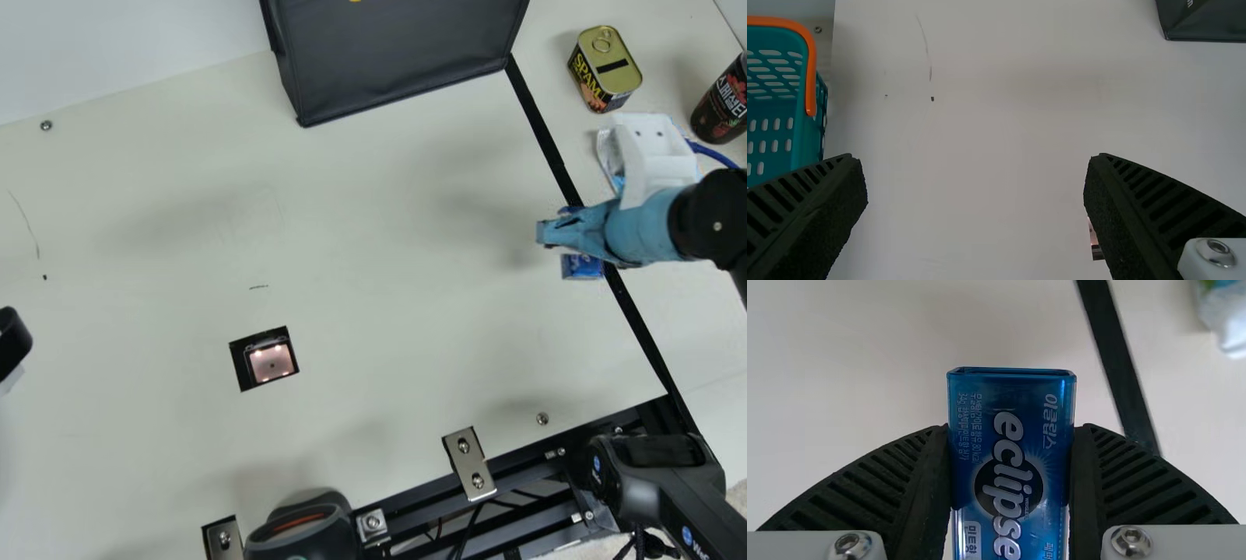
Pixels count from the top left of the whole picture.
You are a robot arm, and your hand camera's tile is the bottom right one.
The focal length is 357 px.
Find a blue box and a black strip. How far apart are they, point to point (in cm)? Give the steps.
Blue box: pixel (1010, 513), depth: about 10.9 cm
Black strip: pixel (1106, 323), depth: about 20.8 cm
Difference in the image plane: about 9.6 cm
Depth difference = 20.8 - 10.9 = 9.9 cm
Straight-line distance = sqrt(difference in the image plane^2 + depth difference^2) = sqrt(9.6^2 + 9.9^2) = 13.8 cm
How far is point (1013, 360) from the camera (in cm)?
21.5
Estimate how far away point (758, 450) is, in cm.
23.5
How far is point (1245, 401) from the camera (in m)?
0.208
